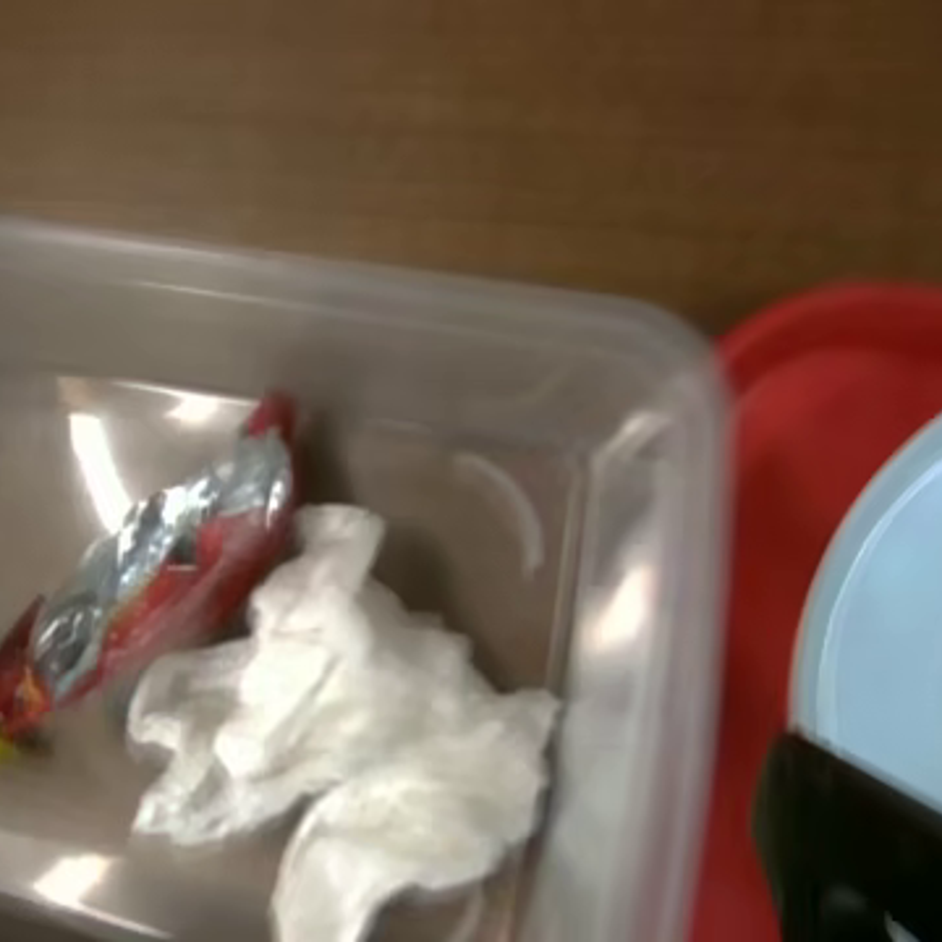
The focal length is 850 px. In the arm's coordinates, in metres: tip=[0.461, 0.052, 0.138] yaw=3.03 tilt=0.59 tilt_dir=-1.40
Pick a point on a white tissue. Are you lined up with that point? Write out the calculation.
White tissue: pixel (338, 710)
Where the gripper would land: (429, 662)
Offset right in the picture ≈ -0.021 m
Offset up in the picture ≈ -0.011 m
Picture right, in the arm's axes = (cos(yaw), sin(yaw)) = (cos(3.03), sin(3.03)) = (-0.994, 0.111)
Picture up, in the arm's axes = (-sin(yaw), cos(yaw)) = (-0.111, -0.994)
Move = offset right × picture right + offset up × picture up = -0.021 × (-0.994, 0.111) + (-0.011) × (-0.111, -0.994) = (0.022, 0.009) m
Goal = tip + move = (0.461, 0.052) + (0.022, 0.009) = (0.483, 0.061) m
Distance to move = √(0.022² + 0.009²) = 0.024 m
Lined up (within 0.02 m)? 0.024 ≥ 0.02, so no
